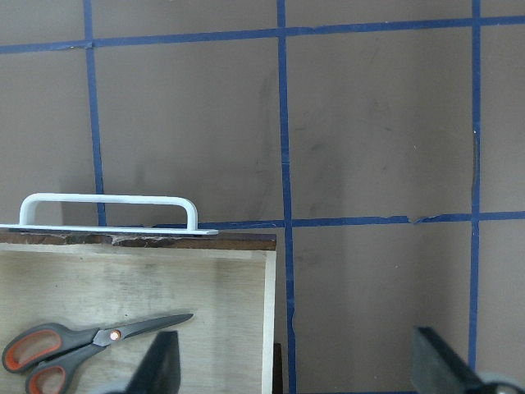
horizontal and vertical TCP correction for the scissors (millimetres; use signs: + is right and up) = -225, -108
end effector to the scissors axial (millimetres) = 208
